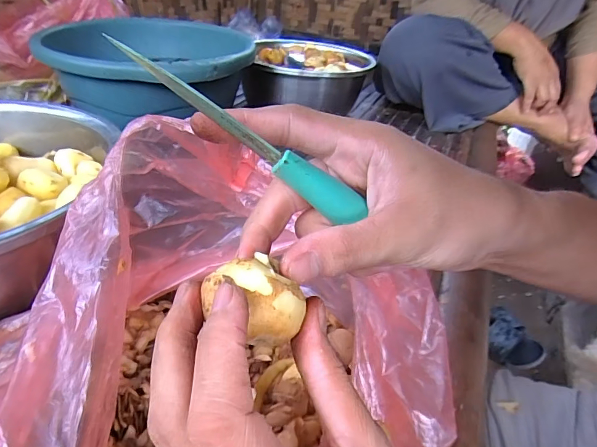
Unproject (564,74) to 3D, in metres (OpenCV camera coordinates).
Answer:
(0.598, -0.336, 0.952)

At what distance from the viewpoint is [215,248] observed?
0.316m

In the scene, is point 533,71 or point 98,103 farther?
point 533,71

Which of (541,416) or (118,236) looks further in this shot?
(541,416)

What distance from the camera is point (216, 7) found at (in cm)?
129.4

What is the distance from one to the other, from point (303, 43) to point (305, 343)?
0.855 metres

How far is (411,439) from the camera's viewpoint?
234mm

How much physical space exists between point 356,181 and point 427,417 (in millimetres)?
146

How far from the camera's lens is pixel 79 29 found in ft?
2.269

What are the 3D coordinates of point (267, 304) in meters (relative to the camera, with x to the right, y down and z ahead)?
(-0.011, 0.029, 0.142)

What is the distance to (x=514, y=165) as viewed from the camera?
1552mm

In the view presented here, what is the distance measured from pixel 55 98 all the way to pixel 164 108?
23.5cm

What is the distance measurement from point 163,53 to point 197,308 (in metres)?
0.790

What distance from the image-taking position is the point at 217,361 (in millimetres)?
115

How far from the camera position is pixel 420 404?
236 mm

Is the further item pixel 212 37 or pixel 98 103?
pixel 212 37

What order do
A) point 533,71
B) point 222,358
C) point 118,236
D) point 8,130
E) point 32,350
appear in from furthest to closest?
point 533,71 → point 8,130 → point 118,236 → point 32,350 → point 222,358

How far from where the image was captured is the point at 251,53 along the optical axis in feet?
2.083

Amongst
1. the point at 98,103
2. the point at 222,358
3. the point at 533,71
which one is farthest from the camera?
the point at 533,71

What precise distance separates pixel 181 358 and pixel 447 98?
842 mm

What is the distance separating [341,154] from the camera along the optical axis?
0.187 metres

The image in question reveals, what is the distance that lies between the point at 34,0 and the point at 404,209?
34.28 inches

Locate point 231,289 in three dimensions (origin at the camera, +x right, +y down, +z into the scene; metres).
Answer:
(-0.023, 0.022, 0.133)
